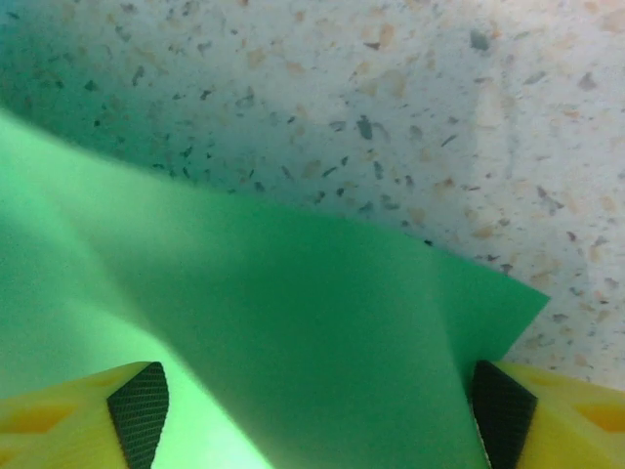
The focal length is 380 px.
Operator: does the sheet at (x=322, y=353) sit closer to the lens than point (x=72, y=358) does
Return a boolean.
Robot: true
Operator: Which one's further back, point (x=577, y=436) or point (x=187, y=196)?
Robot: point (x=187, y=196)
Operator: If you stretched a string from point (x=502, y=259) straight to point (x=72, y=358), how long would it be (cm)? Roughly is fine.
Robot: 12
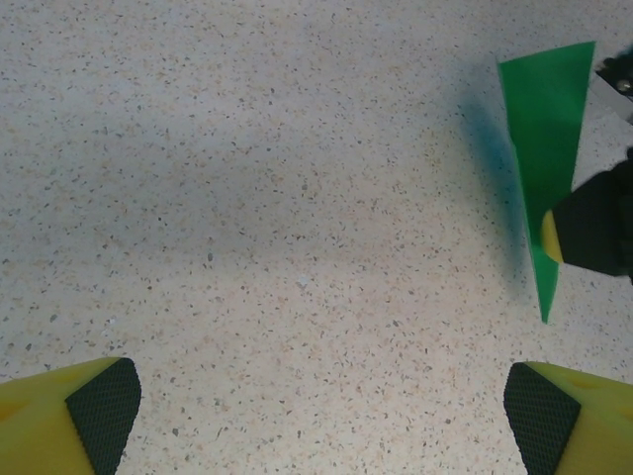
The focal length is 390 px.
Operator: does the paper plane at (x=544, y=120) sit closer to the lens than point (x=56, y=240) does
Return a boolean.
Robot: false
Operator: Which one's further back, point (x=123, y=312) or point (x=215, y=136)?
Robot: point (x=215, y=136)
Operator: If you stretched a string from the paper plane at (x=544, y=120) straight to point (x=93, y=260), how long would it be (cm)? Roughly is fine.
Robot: 32
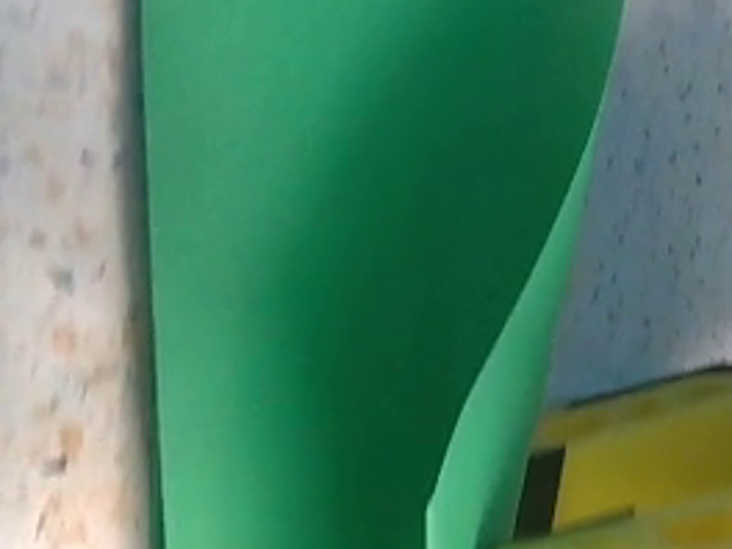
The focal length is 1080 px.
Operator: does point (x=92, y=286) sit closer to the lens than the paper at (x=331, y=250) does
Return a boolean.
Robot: true
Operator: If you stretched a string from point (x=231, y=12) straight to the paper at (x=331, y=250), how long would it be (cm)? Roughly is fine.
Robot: 3
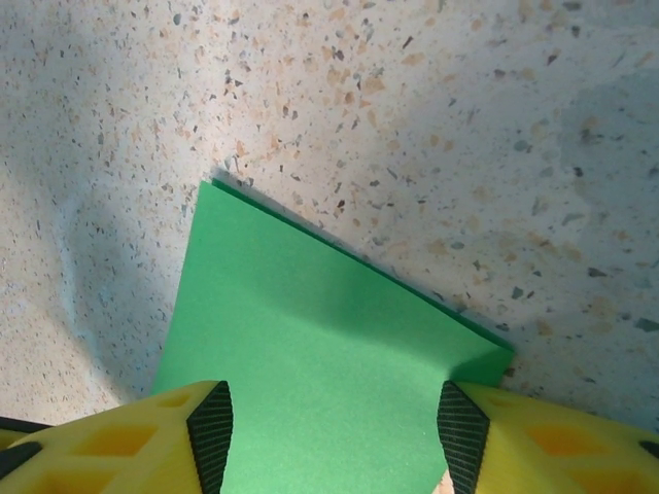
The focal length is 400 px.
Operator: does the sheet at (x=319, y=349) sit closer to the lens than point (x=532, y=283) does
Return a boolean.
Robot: false
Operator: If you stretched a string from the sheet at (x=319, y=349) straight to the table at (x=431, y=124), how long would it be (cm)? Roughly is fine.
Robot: 6
